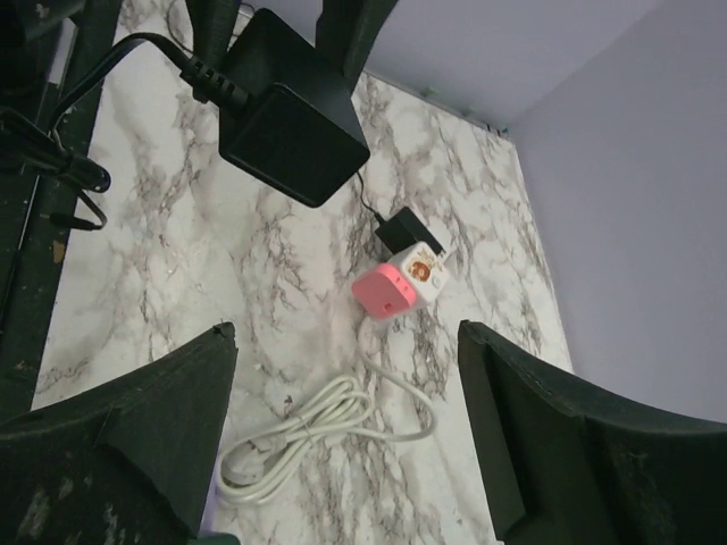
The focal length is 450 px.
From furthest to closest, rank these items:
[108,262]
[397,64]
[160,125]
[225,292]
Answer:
[397,64] > [160,125] > [225,292] > [108,262]

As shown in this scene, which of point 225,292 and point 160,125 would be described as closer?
point 225,292

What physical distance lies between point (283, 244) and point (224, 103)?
40.6 cm

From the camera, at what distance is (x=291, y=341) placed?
46.9 centimetres

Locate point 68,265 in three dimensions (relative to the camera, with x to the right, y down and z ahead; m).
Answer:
(-0.257, -0.009, 0.379)

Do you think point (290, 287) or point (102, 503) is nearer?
point (102, 503)

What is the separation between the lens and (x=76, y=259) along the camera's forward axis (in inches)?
15.13

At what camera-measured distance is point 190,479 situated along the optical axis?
0.110 meters

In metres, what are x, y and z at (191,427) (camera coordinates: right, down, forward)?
(-0.044, 0.038, 0.111)

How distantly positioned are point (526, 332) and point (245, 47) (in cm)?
65.7

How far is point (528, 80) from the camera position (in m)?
0.834

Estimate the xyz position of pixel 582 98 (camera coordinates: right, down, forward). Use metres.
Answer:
(0.391, -0.323, 0.802)

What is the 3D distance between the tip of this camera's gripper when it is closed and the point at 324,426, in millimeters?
308

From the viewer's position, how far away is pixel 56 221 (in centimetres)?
38.9

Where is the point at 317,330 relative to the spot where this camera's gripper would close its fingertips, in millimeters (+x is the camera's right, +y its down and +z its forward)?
(-49, 41, 341)

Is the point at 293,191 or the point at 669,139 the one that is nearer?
the point at 293,191

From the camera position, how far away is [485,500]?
53.1cm

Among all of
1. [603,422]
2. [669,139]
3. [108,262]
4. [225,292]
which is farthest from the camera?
[669,139]

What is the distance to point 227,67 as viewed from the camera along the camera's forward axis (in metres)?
0.128

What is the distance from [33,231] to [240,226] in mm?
184

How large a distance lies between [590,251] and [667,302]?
151mm

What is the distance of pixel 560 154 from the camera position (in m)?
0.825

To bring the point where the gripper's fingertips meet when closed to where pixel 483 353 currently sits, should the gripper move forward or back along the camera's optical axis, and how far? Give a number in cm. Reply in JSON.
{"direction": "back", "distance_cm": 3.3}

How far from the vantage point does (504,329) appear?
2.196ft

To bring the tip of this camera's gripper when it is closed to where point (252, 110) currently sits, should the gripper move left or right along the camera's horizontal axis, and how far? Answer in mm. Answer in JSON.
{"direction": "left", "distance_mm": 22}

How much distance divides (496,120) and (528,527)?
94.9cm

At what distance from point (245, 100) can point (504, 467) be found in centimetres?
10.6
